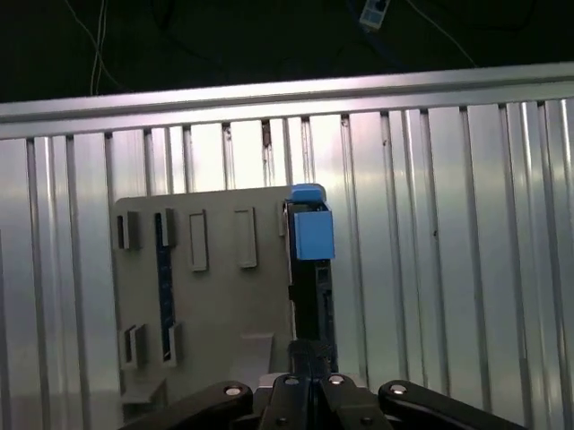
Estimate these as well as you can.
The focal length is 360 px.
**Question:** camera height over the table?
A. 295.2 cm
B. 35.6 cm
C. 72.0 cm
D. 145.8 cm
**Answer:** B.

